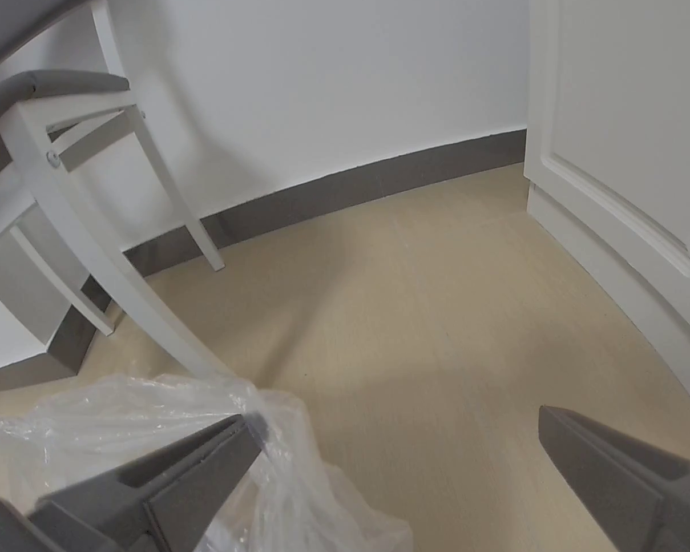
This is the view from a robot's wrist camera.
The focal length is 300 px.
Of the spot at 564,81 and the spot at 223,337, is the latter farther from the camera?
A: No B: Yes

B

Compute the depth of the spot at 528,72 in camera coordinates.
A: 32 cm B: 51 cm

B

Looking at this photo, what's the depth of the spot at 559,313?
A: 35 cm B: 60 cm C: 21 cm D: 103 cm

A

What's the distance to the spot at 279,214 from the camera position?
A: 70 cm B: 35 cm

A

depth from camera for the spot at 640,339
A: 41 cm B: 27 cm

B

